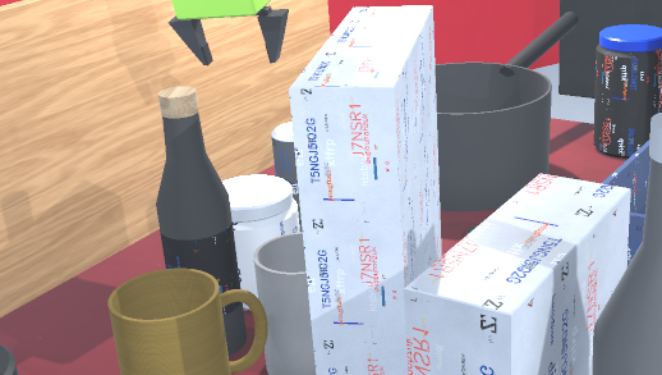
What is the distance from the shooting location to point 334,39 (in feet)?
2.107

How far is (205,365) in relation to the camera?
74.0 centimetres

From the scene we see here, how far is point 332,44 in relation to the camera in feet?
2.068

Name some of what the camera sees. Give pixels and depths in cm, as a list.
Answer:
- box (367, 233): 57.6 cm

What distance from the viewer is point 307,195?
57.4 centimetres

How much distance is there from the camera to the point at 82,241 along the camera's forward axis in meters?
1.190

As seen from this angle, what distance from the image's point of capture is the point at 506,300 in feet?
1.609

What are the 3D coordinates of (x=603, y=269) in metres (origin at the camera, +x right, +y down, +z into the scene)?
(0.163, 0.049, 0.587)

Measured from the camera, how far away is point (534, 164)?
1106mm

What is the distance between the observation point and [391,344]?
60.3cm

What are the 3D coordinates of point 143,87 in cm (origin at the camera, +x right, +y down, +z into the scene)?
(-22.9, -12.2, 123.2)

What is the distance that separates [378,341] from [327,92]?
159 millimetres
